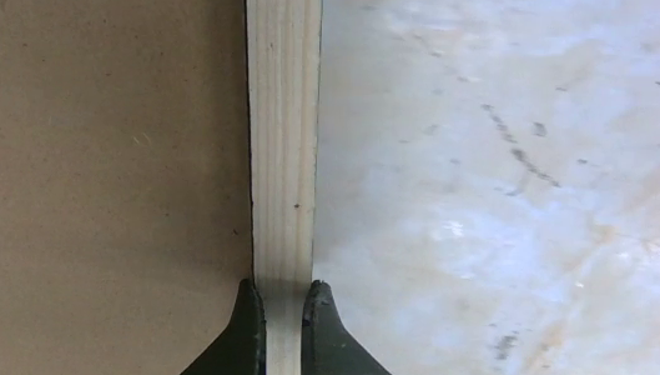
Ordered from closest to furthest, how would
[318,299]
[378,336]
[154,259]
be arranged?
[318,299]
[154,259]
[378,336]

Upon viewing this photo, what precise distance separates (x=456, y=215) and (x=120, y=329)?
0.347 feet

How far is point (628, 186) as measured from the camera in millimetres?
152

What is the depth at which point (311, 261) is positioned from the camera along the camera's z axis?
0.14 metres

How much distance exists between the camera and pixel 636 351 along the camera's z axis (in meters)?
0.18

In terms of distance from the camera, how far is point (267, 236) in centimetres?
14.2

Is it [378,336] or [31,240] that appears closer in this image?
[31,240]

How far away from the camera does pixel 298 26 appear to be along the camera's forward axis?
0.398ft

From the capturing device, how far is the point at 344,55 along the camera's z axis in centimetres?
13.3

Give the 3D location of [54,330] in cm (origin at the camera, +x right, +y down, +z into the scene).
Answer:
(-8.5, 4.4, 15.7)

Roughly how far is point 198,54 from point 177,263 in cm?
5.9

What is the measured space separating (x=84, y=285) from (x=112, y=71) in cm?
6.4

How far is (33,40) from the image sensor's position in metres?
0.12

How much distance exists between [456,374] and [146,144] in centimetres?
12.5

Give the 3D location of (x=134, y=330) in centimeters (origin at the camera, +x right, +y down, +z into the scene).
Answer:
(-6.0, 4.4, 15.9)

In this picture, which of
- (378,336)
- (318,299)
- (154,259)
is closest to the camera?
(318,299)

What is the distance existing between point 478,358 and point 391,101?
0.307 feet

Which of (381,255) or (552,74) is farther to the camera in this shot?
(381,255)

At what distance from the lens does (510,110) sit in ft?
0.46

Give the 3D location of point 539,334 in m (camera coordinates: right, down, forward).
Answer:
(0.067, 0.047, 0.174)

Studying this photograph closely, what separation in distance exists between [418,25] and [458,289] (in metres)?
0.08

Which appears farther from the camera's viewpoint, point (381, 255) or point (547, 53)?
point (381, 255)

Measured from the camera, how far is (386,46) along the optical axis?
133 mm
